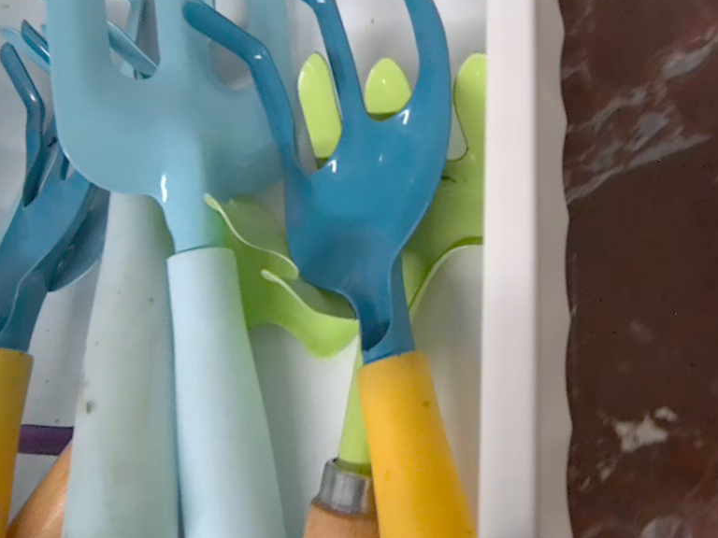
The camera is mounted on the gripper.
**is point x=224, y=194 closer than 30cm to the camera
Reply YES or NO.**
YES

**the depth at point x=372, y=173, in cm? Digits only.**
16.0

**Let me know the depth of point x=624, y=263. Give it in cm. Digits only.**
15.5

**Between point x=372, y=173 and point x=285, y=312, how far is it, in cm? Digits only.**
4.9

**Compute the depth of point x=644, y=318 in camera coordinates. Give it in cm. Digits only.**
15.1

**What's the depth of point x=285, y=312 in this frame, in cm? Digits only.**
18.8

